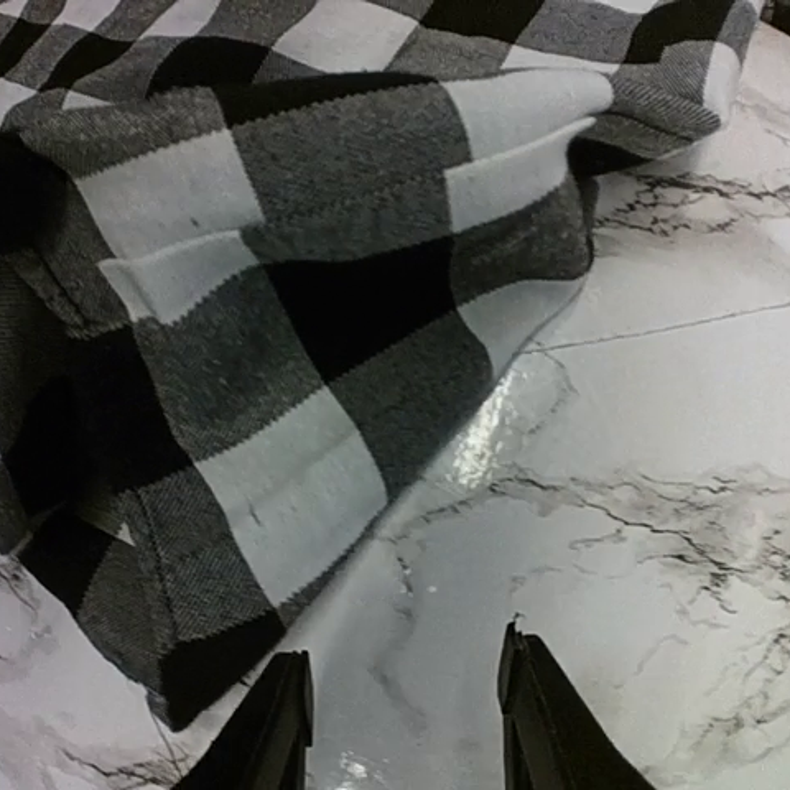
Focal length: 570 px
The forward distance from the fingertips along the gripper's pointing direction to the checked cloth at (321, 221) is 4.3 centimetres.
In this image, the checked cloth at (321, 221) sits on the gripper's left.
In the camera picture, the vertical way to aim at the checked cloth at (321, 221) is up.
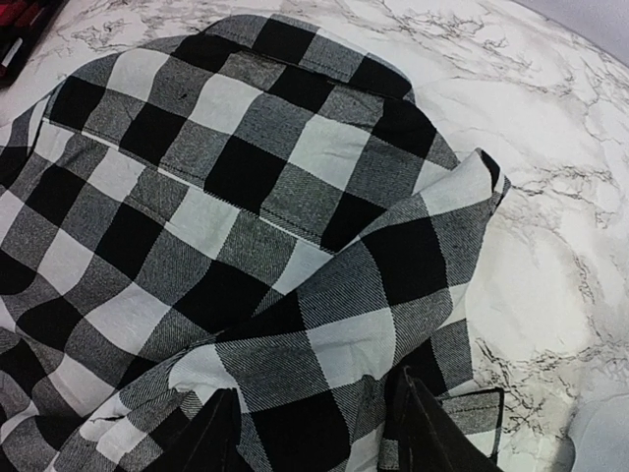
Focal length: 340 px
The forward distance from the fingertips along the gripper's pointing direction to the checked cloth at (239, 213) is 12.1 centimetres.
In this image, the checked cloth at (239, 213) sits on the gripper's left.
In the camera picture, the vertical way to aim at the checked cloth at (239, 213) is up.
